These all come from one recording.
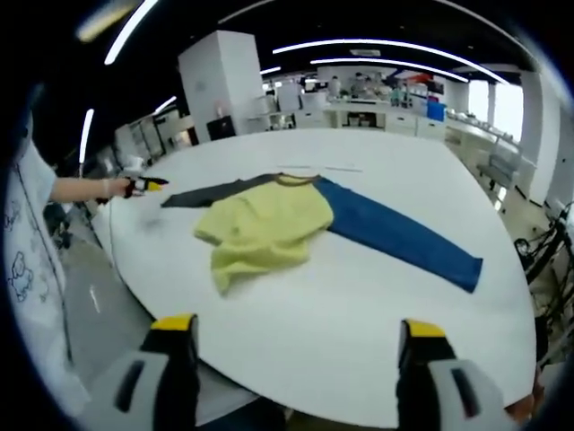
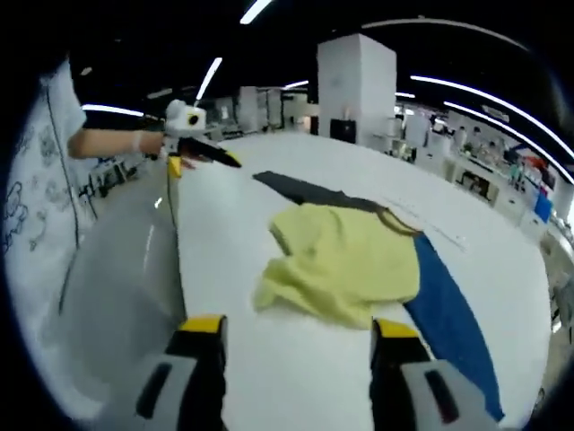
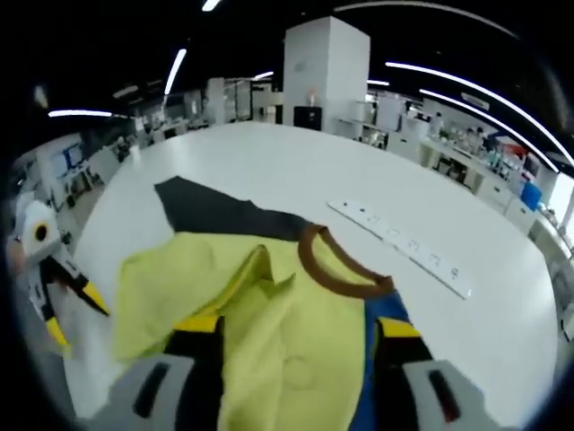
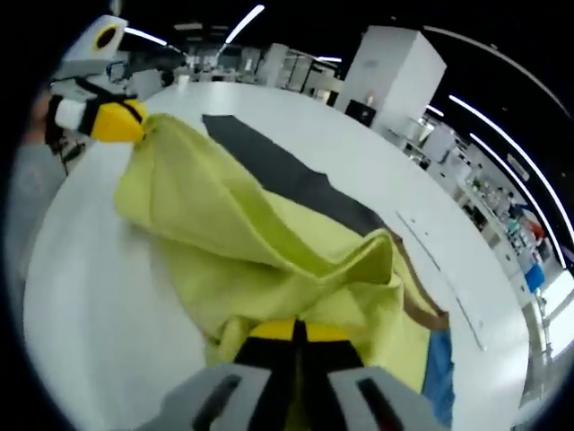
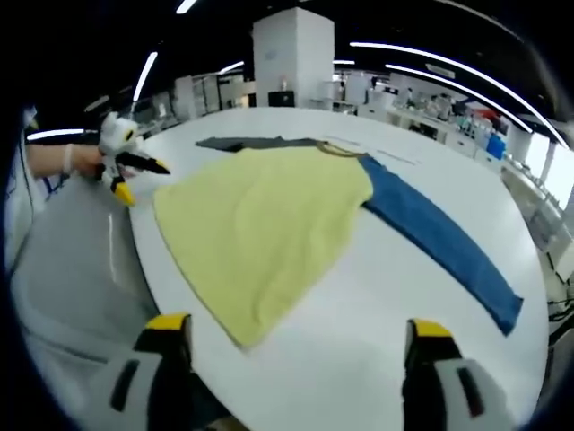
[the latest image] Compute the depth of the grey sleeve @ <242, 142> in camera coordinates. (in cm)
51.9cm
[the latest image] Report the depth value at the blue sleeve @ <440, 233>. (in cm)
21.8cm
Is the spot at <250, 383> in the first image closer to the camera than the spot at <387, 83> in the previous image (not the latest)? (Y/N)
Y
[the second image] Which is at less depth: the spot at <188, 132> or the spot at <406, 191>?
the spot at <188, 132>
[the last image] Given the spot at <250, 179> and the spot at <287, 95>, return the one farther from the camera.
the spot at <287, 95>
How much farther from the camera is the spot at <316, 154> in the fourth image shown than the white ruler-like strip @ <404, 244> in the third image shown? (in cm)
8.2cm
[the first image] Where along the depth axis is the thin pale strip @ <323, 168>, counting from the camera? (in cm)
57.9cm
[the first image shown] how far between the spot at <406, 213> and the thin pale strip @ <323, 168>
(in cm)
31.4cm
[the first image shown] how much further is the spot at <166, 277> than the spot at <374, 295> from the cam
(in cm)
7.6cm
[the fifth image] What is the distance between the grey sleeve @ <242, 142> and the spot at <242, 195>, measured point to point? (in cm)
32.5cm
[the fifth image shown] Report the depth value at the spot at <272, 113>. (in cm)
102.1cm
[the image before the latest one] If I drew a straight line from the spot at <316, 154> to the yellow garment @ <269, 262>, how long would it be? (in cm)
30.0cm
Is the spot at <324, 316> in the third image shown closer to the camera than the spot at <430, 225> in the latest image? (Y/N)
Y
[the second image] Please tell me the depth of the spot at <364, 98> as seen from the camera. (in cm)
222.9cm
